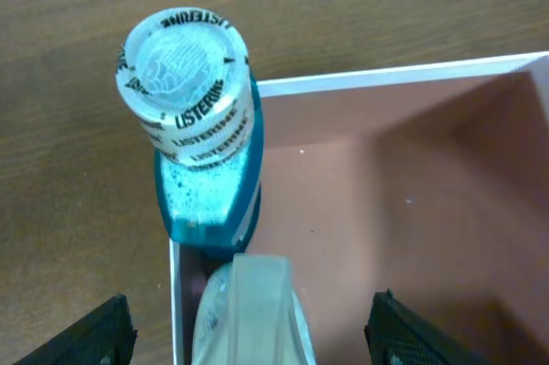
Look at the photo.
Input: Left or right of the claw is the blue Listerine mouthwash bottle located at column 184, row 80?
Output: Left.
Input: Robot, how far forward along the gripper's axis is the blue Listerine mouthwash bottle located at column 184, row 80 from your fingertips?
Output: Around 1 cm.
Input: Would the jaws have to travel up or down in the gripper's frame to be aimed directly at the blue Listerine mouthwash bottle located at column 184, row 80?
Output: Up.
